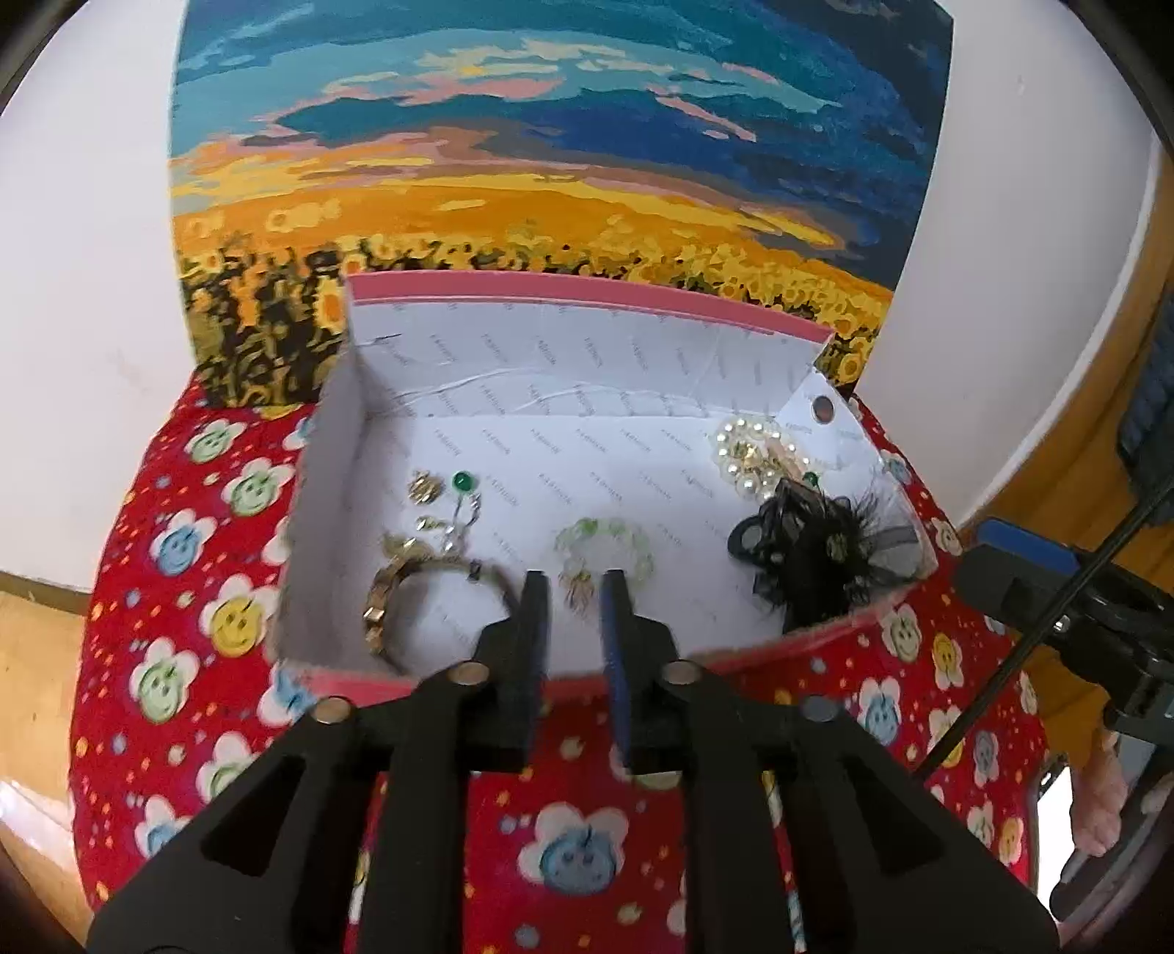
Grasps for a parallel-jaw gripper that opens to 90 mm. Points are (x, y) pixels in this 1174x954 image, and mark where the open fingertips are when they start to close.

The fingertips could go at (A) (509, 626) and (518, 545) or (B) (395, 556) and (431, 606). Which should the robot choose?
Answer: B

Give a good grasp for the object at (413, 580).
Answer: [[398, 550], [437, 606]]

